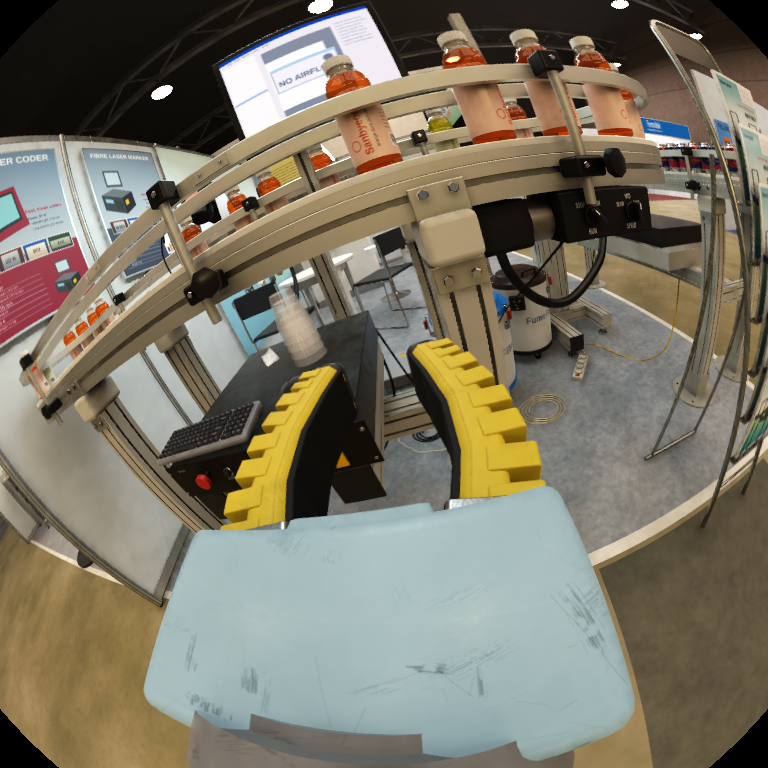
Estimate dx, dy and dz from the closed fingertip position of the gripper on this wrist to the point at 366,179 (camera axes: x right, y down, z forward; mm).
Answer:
(-21, -255, 179)

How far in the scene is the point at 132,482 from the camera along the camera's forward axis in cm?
105.3

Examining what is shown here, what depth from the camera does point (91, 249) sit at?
969mm

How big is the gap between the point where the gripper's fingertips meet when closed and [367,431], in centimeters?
33.3

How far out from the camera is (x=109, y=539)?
0.807m

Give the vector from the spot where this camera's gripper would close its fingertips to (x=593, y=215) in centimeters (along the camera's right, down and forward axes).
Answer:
(28.7, -23.0, 15.9)

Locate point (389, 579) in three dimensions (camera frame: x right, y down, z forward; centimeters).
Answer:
(0.1, 3.0, 4.0)

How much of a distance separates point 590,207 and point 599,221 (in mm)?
23

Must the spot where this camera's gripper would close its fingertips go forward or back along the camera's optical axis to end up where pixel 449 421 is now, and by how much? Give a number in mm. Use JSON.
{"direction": "back", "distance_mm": 53}

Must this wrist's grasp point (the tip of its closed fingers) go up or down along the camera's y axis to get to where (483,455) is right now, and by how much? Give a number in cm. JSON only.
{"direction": "down", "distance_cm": 1.7}

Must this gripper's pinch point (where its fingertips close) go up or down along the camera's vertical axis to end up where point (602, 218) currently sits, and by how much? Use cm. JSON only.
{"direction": "up", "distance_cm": 22.4}

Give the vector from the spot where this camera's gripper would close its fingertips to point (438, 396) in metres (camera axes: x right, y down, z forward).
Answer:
(0.019, 0.004, -0.042)

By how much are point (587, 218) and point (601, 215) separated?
2.3cm

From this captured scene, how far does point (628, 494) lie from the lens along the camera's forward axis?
0.747m

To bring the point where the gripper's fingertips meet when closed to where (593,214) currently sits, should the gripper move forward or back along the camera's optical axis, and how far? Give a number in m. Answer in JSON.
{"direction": "forward", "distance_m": 0.156}

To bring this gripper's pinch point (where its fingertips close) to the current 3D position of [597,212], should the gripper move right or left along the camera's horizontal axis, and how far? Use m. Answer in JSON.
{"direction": "right", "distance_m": 0.286}

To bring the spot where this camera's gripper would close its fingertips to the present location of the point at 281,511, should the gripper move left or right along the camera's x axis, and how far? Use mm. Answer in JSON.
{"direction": "left", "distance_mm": 26}

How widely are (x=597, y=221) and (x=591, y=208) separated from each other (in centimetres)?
2.4

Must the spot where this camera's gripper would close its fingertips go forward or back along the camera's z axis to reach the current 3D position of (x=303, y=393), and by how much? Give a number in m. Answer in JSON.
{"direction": "back", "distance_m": 0.021}

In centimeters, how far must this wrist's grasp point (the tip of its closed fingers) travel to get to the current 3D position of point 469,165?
34.0
